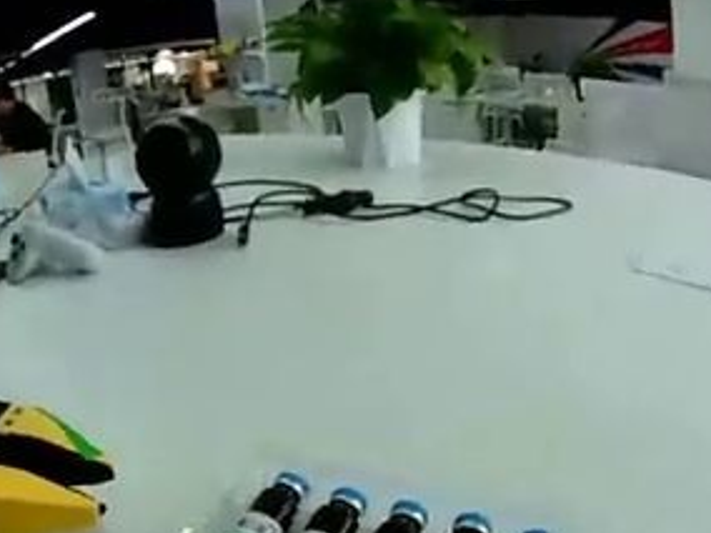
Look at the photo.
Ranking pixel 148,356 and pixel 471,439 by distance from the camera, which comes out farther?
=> pixel 148,356
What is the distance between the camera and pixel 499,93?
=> around 173.8 in
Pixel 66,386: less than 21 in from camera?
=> yep
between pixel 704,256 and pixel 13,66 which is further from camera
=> pixel 13,66
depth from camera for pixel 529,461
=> around 8.8 in
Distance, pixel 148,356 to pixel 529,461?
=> around 9.6 in
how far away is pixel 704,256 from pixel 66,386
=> around 22.9 in
